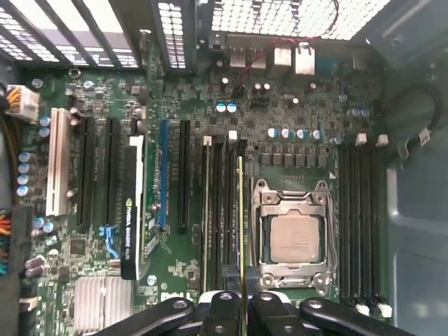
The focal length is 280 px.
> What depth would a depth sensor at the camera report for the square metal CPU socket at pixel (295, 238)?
24.0 cm
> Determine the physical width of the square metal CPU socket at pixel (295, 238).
4.4 cm
